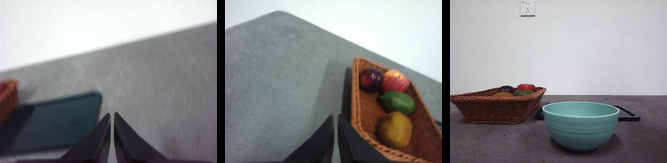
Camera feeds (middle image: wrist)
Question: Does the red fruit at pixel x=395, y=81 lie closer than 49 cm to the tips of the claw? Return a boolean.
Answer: true

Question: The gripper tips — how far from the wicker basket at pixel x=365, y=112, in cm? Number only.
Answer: 23.3

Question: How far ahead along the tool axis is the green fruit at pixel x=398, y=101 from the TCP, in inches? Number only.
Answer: 8.2

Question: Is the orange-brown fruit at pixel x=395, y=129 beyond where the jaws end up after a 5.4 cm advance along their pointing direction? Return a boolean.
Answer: true

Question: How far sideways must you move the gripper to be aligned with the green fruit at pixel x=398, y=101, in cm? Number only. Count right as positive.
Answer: +14.1

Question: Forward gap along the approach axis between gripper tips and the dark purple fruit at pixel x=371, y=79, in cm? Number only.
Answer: 25.0

